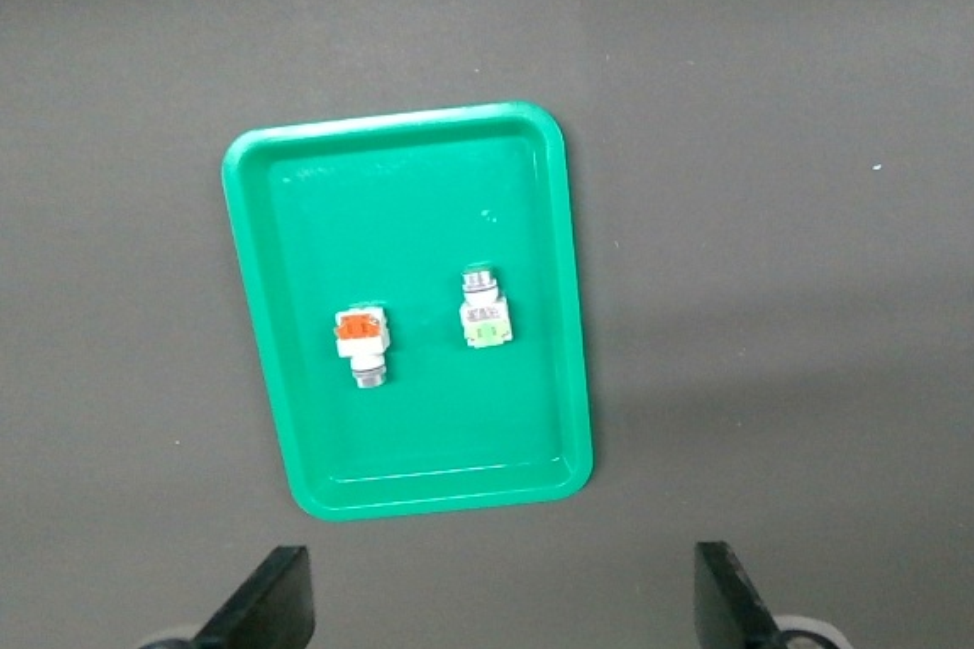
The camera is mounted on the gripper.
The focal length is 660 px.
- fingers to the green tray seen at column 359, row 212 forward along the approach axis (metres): 0.383
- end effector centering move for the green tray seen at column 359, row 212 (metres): 0.143 left, 0.132 up
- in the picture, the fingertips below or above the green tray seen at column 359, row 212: below
